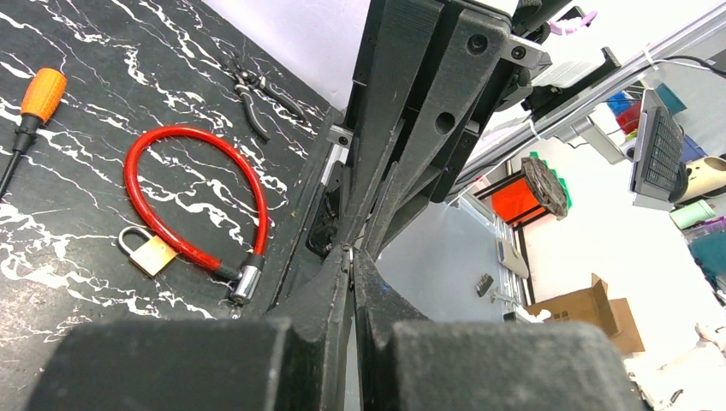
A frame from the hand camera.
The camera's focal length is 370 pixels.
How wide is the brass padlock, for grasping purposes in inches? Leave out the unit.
1.4

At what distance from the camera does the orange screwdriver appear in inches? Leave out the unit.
14.9

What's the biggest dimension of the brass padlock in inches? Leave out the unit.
2.3

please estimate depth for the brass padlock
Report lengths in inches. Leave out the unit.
15.5

